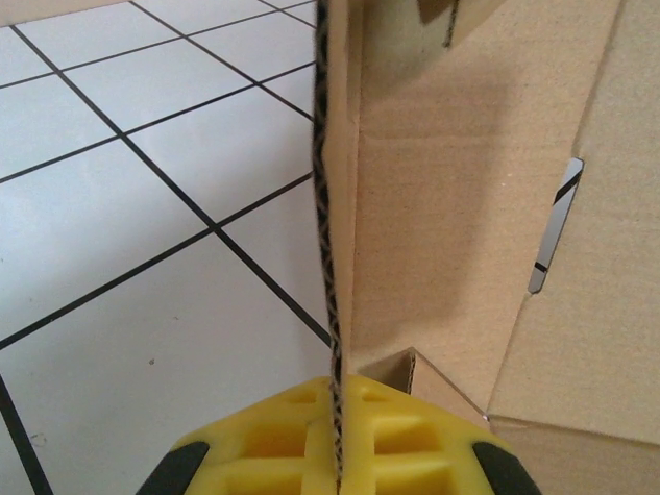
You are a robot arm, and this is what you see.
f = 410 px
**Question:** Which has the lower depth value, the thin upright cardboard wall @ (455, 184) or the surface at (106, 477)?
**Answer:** The thin upright cardboard wall @ (455, 184).

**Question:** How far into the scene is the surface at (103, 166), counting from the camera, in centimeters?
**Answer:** 22.4 cm.

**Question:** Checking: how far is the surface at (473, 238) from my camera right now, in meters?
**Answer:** 0.098 m.

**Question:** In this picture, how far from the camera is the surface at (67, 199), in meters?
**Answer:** 0.205 m.

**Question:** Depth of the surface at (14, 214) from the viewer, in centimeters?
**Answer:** 19.7 cm.

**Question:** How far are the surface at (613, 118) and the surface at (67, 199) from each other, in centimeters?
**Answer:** 22.6 cm.

